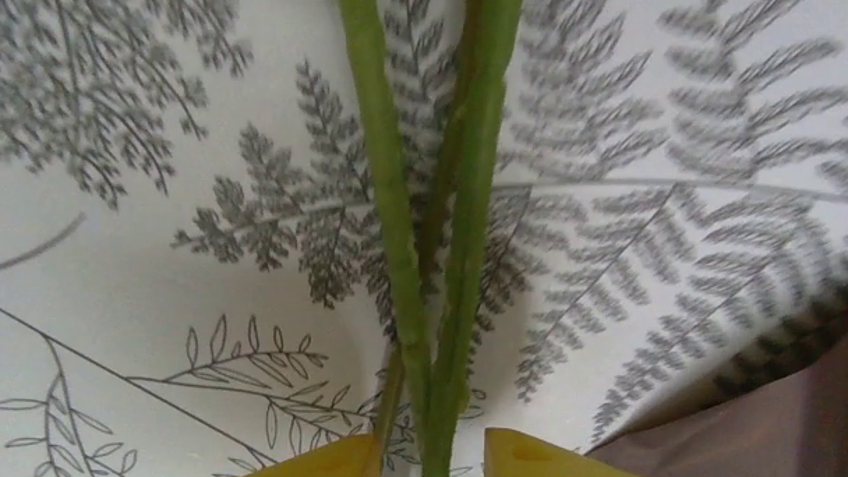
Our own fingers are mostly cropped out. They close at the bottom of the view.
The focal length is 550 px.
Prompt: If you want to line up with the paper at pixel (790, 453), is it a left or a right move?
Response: right

